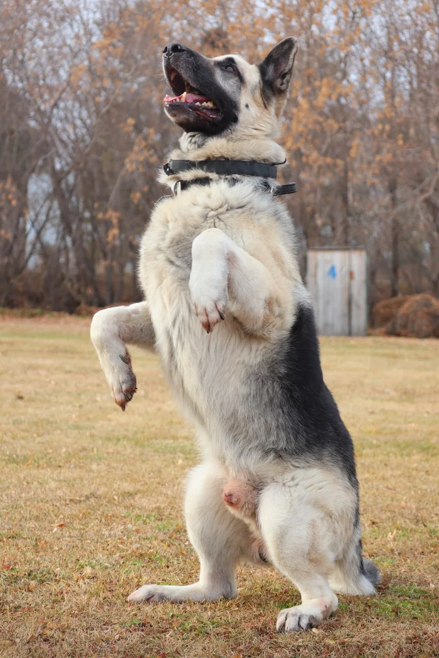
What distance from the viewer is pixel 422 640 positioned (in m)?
2.87

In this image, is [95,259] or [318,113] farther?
[95,259]

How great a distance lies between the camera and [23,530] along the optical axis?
13.6 ft

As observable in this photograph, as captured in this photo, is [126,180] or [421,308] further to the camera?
[126,180]

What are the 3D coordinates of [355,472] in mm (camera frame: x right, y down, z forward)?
(676, 716, 3393)

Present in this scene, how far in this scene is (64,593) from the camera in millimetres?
3266

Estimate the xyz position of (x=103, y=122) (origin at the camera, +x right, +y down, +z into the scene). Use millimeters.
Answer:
(-4136, -7347, 24234)

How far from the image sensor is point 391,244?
26.3m

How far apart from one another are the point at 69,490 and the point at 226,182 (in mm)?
2825

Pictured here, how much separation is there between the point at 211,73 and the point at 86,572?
107 inches

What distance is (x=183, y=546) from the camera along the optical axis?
4.12m

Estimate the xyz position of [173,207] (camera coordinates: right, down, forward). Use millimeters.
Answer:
(-224, -592, 3311)

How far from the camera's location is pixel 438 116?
2131 cm

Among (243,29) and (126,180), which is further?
(126,180)

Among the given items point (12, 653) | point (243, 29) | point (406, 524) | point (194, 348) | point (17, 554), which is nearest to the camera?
point (12, 653)

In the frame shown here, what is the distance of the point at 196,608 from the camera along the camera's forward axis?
127 inches

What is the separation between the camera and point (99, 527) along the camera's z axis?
4.32 m

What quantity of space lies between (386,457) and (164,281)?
4.21 meters

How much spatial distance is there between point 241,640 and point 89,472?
3064 millimetres

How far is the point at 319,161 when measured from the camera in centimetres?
2108

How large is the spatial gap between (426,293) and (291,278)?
817 inches

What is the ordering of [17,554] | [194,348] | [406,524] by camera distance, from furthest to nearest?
[406,524], [17,554], [194,348]

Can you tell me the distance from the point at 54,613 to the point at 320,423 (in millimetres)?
1477
